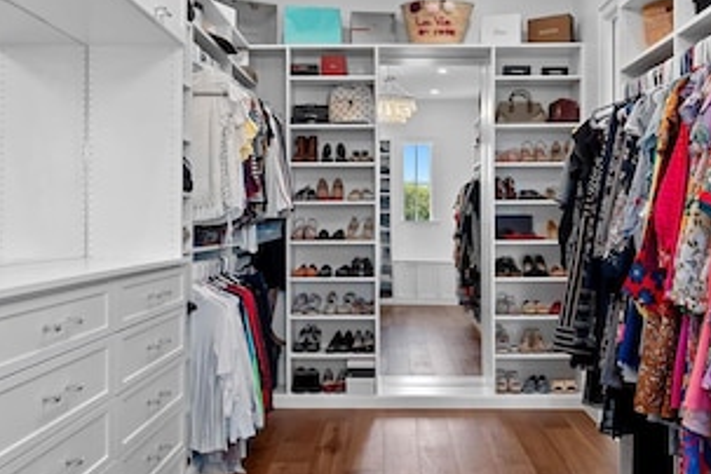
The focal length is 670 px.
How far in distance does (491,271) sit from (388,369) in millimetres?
1092

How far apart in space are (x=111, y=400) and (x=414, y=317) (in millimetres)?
3266

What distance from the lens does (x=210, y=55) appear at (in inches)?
143

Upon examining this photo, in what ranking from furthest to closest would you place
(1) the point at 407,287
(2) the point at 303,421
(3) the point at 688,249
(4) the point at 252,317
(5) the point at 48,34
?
(1) the point at 407,287 > (2) the point at 303,421 > (4) the point at 252,317 > (5) the point at 48,34 > (3) the point at 688,249

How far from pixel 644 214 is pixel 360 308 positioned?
2862mm

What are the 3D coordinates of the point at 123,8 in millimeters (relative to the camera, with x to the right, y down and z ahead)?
(-758, -755, 2220)

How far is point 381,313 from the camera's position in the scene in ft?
15.5

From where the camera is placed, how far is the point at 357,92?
15.0ft

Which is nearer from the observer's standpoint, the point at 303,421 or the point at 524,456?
the point at 524,456

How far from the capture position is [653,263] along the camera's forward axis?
6.05ft

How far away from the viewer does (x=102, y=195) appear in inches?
104

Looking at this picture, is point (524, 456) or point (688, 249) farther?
point (524, 456)

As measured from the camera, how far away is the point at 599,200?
96.9 inches

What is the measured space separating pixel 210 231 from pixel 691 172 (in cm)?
249

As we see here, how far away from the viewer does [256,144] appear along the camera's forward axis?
3.72 metres

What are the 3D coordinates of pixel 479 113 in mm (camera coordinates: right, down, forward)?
(923, -912, 4873)

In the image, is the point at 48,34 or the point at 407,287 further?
the point at 407,287

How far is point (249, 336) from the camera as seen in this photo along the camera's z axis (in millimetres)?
3387

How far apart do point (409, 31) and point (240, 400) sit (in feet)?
8.50

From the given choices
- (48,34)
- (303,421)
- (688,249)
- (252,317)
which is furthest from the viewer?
(303,421)

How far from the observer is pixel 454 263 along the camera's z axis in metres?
5.38

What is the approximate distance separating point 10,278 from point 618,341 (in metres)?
1.77

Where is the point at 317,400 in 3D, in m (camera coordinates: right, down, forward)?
(-0.23, 1.05, 4.45)
